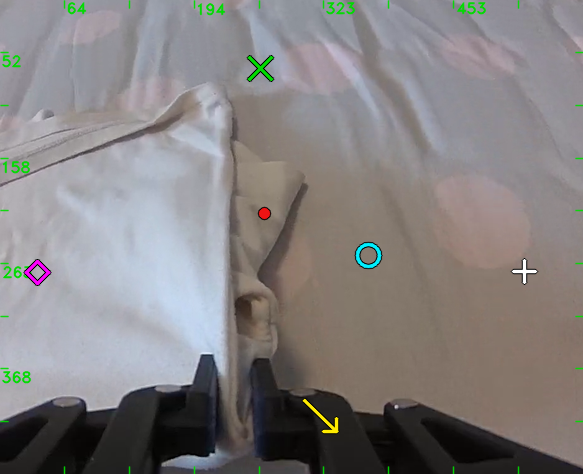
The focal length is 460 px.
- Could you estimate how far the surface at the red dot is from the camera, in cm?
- Approx. 24.7 cm.
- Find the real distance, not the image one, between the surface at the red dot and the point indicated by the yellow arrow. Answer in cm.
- Approx. 17.5 cm.
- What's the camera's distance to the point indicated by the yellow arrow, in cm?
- Approx. 8.0 cm.
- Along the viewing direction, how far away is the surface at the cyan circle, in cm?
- Approx. 27.2 cm.
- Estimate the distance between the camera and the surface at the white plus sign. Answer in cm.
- Approx. 26.2 cm.
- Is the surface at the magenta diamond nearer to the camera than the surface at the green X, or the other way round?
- The surface at the magenta diamond.
